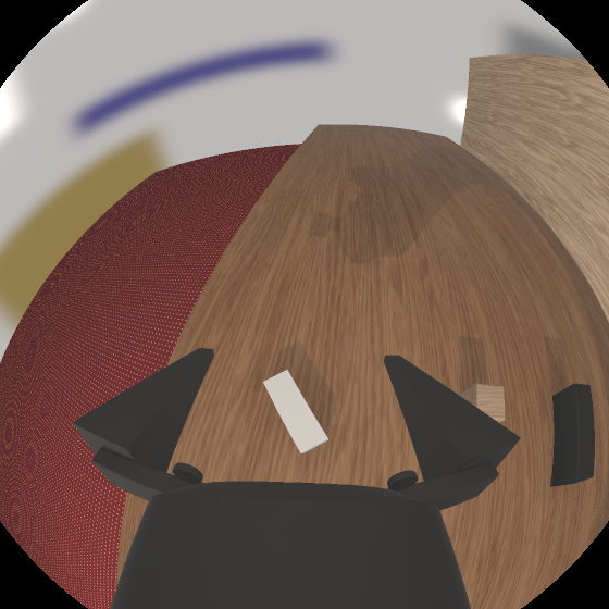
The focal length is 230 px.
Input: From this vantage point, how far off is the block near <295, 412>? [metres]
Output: about 0.153 m
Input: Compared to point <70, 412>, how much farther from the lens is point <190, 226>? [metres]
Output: about 1.060 m
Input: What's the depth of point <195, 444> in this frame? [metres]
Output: about 0.154 m
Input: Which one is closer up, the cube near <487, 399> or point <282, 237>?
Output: the cube near <487, 399>
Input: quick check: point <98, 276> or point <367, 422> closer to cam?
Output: point <367, 422>
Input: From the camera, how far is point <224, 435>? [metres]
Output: about 0.160 m
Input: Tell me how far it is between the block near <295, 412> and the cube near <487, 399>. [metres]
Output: about 0.146 m
